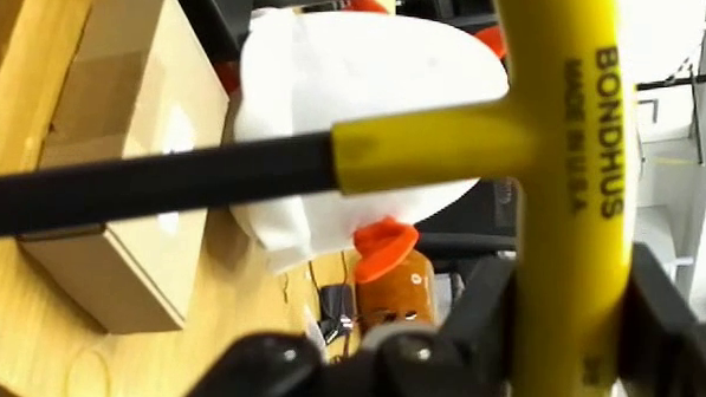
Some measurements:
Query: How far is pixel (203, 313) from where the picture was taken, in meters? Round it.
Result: 0.58 meters from the camera.
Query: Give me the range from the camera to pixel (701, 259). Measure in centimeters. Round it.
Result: Depth: 585 centimeters.
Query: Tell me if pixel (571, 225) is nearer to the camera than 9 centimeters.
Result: nope
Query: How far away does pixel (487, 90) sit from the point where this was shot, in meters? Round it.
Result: The depth is 0.60 meters.
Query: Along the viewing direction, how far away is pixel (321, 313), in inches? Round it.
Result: Around 34 inches.
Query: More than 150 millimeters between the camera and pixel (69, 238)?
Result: yep
